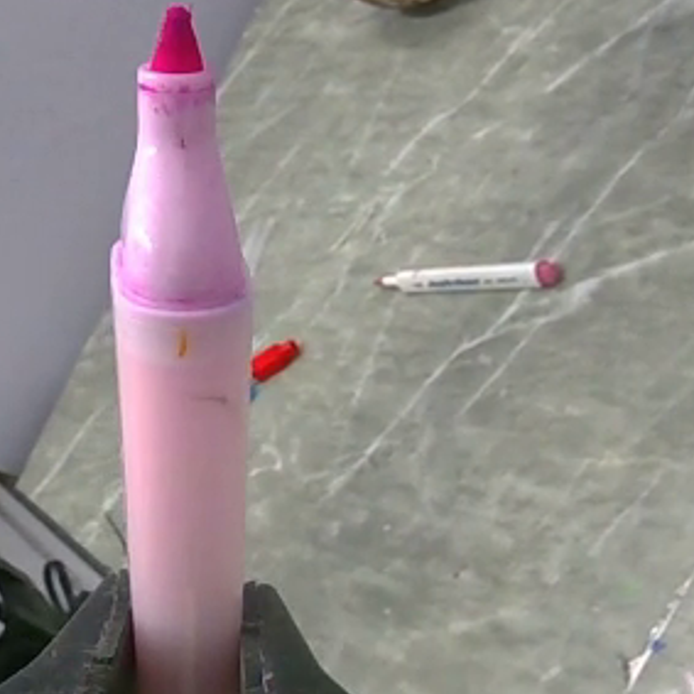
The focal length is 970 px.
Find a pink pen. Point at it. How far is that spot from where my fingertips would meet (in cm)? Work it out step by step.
Where the fingertips would meet: at (189, 607), depth ≈ 14.9 cm
Pink pen: at (182, 283), depth ≈ 9.5 cm
Forward = object depth - fingertip depth = 9.5 - 14.9 = -5.4 cm
Right of the fingertips ≈ 0.1 cm
Down from the fingertips ≈ -3.9 cm
Straight-line distance = √(forward² + right² + down²) = √((-5.4)² + 0.1² + (-3.9)²) = 6.7 cm
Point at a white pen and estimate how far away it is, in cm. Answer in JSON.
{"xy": [540, 273], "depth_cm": 47.2}
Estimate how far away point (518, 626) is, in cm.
43.2
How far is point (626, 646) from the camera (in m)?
0.395
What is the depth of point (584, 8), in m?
0.514
